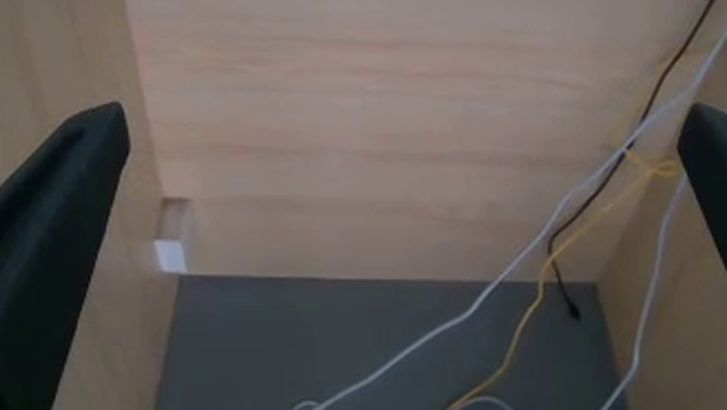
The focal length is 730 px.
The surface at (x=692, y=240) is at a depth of 100.8 cm.
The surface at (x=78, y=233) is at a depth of 10.9 cm.
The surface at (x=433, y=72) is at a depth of 94.7 cm.
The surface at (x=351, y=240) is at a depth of 121.4 cm.
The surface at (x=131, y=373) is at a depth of 97.7 cm.
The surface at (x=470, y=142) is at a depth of 105.0 cm.
